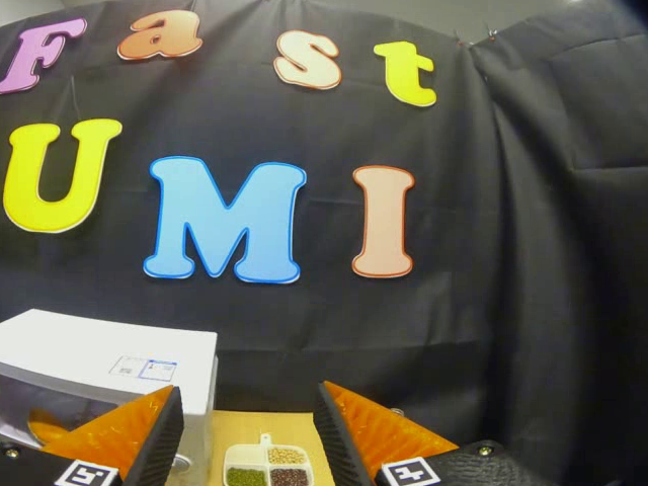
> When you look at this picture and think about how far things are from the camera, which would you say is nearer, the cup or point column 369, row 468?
cup not found
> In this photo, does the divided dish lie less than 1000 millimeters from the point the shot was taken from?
yes
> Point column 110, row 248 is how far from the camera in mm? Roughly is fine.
560 millimeters
